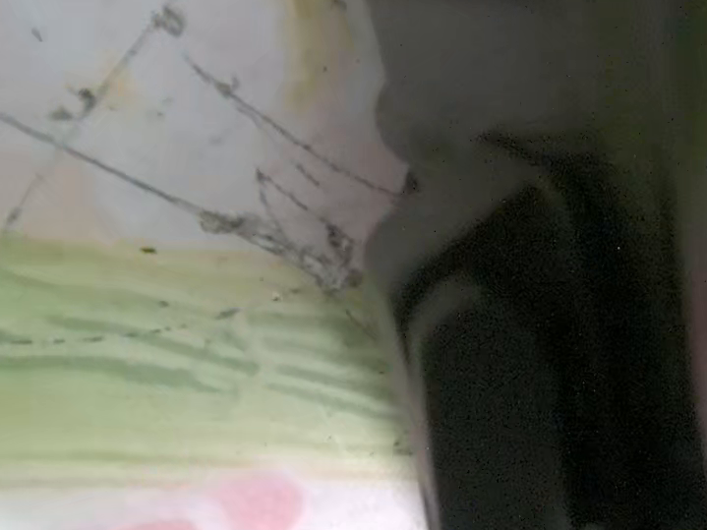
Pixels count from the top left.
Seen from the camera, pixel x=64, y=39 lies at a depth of 10.5 cm.
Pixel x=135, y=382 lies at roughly 12.0 cm from the camera.
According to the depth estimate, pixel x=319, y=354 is 12.9 cm from the camera.
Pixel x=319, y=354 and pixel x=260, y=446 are 2.0 cm apart.
